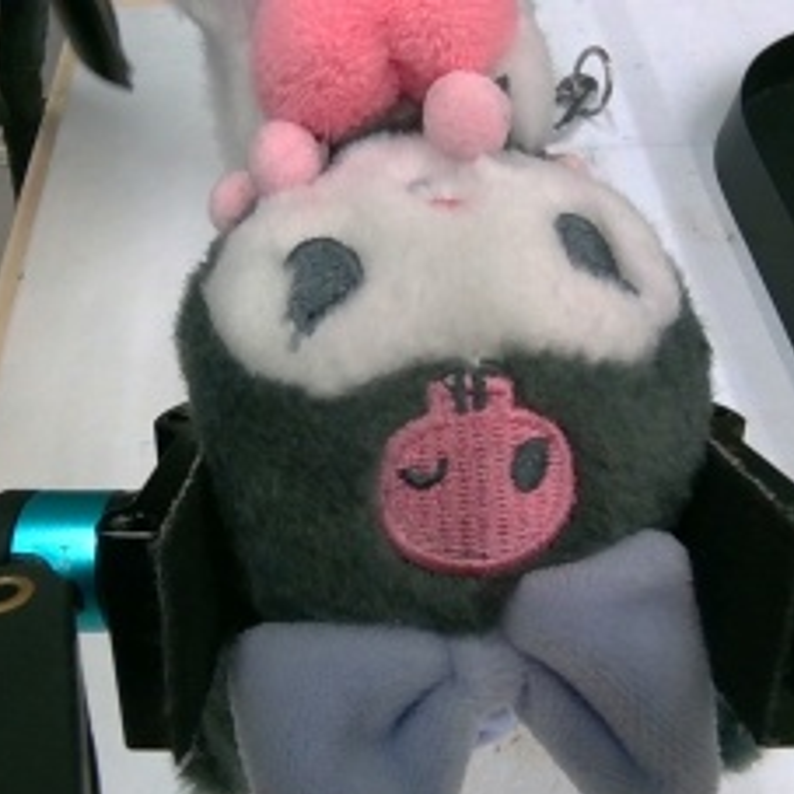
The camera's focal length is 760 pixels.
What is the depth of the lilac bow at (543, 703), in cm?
6.7
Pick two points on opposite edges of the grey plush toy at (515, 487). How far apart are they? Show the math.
True size ≈ 4.4 cm
Opposite edges: (211, 487), (687, 487)
Size in pixels = 687 - 211 = 476 px
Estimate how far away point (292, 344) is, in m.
0.061
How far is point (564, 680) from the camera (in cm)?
6.7
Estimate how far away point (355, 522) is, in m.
0.063
